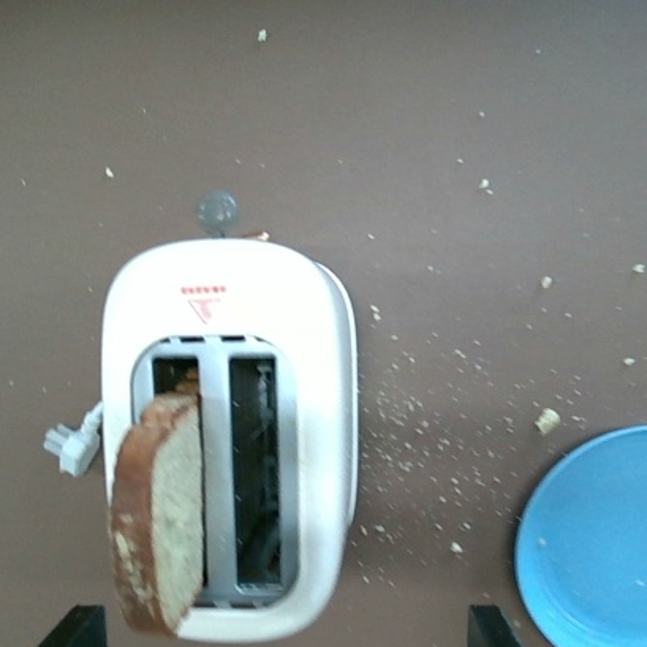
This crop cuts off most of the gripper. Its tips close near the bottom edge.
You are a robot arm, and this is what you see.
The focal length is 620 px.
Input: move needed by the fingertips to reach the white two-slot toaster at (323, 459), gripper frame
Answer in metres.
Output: 0.008 meters right, 0.010 meters up and 0.162 meters forward in the hand's frame.
